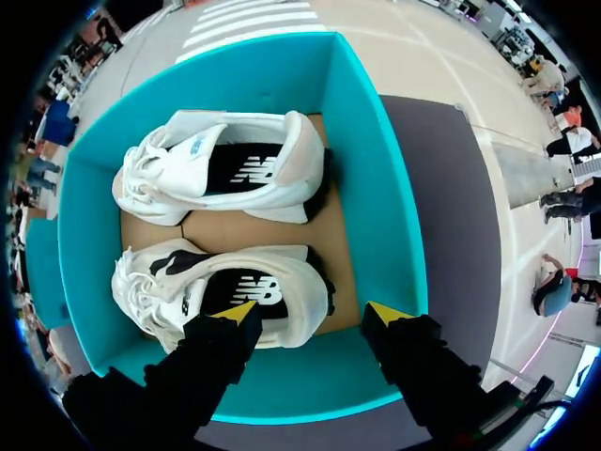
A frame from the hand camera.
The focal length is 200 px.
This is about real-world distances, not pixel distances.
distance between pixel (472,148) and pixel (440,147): 10 cm
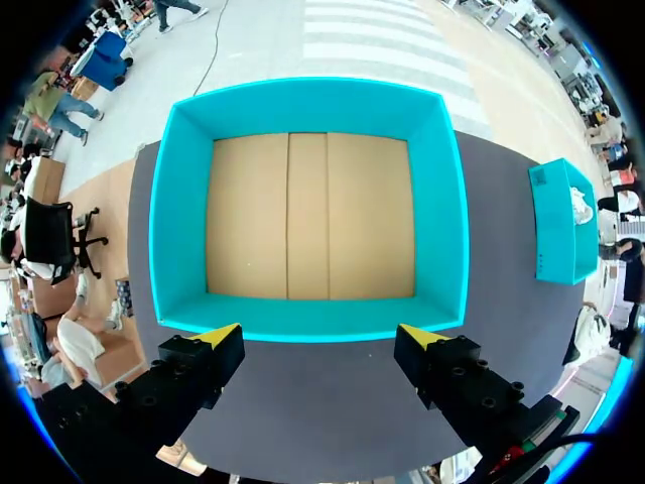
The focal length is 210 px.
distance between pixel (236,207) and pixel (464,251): 34 cm
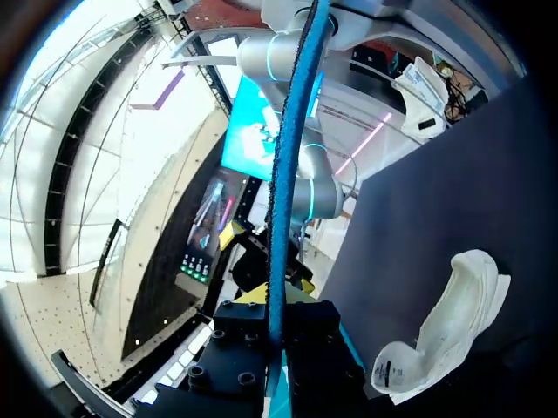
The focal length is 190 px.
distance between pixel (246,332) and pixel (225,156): 166 cm
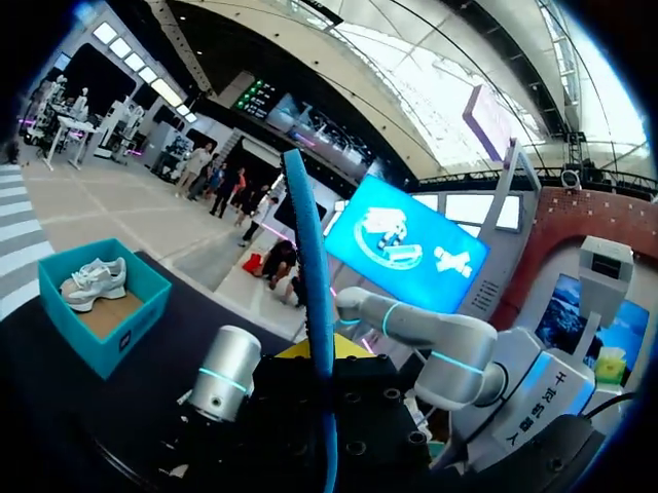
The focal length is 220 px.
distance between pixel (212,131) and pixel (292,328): 638 cm
